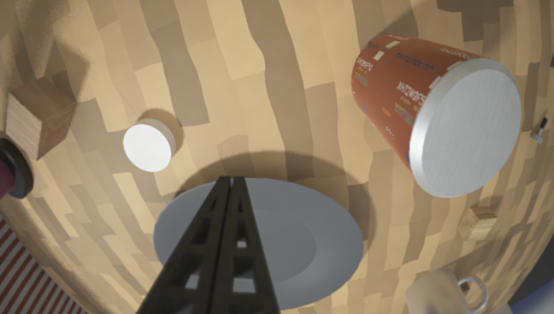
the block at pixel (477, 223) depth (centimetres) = 25
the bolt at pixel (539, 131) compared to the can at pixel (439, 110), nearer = can
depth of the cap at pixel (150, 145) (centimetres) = 21
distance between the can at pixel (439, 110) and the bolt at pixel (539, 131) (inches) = 11
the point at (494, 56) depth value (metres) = 0.18
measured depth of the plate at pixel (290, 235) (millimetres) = 274
